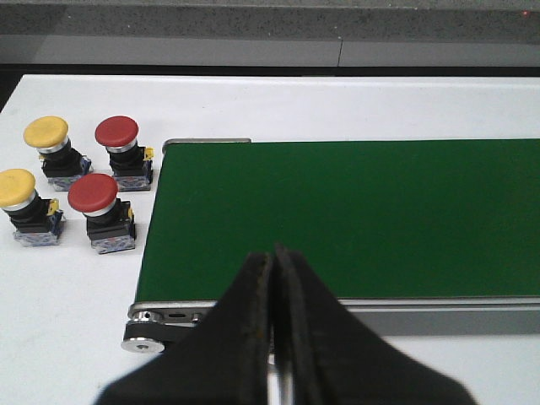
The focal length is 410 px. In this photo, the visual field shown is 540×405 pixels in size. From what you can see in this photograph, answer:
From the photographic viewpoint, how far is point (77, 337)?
1.085 feet

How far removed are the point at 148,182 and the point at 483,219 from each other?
11.96 inches

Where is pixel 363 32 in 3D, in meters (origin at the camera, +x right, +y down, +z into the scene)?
(0.109, -0.179, 0.492)

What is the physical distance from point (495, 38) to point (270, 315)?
1.705 ft

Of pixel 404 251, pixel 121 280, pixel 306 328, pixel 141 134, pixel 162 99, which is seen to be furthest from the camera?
pixel 162 99

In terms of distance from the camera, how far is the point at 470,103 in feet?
1.668

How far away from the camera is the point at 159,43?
51.3 centimetres

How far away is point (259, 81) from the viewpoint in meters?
0.535

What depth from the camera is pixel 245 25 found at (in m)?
0.486

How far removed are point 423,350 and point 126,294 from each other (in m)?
0.246

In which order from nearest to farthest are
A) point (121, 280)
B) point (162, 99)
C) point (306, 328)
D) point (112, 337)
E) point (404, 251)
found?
1. point (306, 328)
2. point (404, 251)
3. point (112, 337)
4. point (121, 280)
5. point (162, 99)

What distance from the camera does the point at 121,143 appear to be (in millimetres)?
367

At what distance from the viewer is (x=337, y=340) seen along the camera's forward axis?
7.1 centimetres

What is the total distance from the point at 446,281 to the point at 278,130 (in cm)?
25.7

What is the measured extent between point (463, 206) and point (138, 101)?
382 mm

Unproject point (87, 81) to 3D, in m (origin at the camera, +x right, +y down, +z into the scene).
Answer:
(-0.235, -0.131, 0.535)

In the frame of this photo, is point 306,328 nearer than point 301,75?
Yes

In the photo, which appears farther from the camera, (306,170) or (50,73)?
(50,73)

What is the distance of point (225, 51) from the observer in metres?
0.521

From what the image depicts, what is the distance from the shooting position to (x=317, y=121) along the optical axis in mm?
489

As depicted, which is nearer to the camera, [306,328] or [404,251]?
[306,328]

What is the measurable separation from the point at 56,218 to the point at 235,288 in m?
0.338

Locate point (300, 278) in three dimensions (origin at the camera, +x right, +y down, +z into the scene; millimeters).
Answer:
(7, 22, 97)
